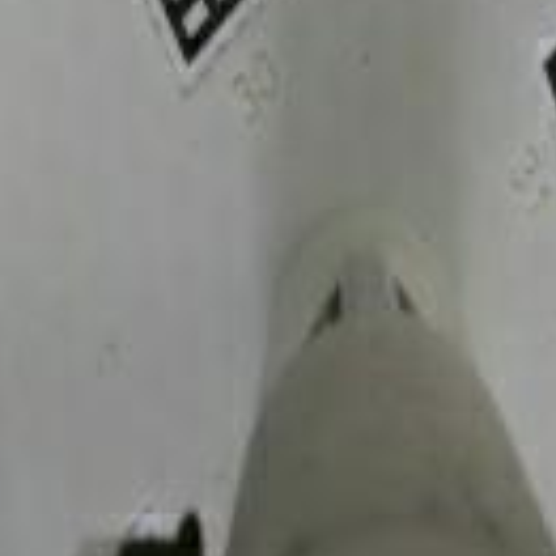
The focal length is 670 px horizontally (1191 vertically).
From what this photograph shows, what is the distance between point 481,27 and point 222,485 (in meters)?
0.081

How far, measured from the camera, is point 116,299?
152 millimetres

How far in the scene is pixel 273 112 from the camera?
0.144m

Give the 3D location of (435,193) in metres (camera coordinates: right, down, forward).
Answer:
(0.034, -0.010, 0.143)

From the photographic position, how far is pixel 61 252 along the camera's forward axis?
152 millimetres

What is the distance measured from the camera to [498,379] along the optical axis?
0.481ft

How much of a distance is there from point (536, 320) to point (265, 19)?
0.070 m

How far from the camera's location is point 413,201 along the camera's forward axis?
14.3 centimetres

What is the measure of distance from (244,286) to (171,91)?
28 mm

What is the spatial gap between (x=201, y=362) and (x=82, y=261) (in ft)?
0.093

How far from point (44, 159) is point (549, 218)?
0.109m

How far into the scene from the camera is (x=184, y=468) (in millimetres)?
156

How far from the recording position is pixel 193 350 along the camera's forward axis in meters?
0.152

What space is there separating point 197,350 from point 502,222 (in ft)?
0.227

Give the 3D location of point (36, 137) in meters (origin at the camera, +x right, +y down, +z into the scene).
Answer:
(-0.051, -0.017, 0.149)

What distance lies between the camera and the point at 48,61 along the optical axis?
0.146 metres

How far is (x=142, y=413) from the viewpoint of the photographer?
155 mm

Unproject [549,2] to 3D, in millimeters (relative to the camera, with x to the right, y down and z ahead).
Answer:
(57, -32, 135)
